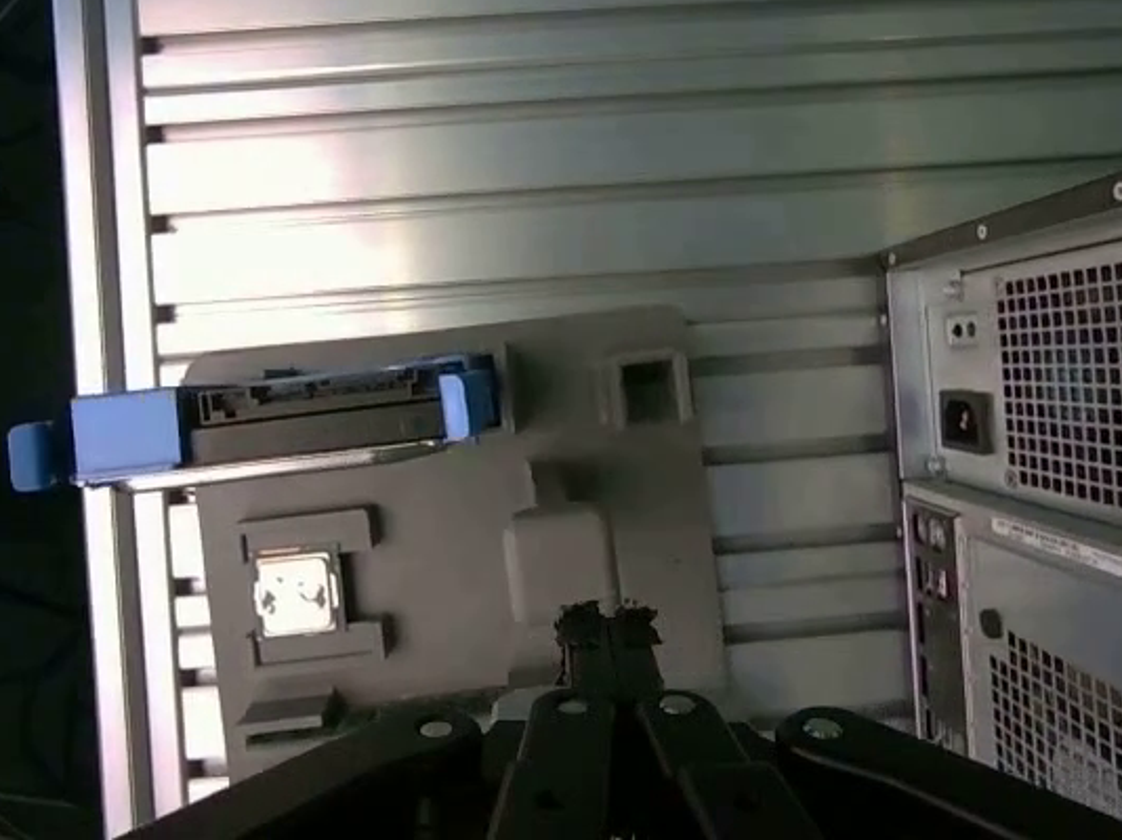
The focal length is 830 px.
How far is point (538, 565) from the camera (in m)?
0.219
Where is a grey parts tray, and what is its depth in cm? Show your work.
Pixel: (414, 578)
Opposite edges: (207, 568), (708, 509)
Apparent size = sqrt((708 - 207)**2 + (568 - 509)**2) = 504 px
True size ~ 21.6 cm
Distance = focal length * true size / apparent size = 830 * 21.6 / 504 = 35.6 cm
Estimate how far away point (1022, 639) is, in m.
0.275
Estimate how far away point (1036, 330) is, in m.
0.281
